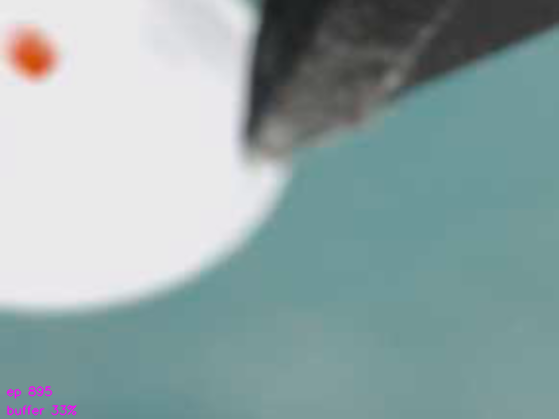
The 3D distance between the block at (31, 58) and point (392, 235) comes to 0.188m.
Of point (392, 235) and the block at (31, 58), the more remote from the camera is point (392, 235).
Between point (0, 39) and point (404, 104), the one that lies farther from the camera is point (404, 104).
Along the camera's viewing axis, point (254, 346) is 0.575m out.
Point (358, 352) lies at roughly 0.588m from the camera.
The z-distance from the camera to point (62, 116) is 0.448m.
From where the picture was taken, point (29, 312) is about 0.538m away.
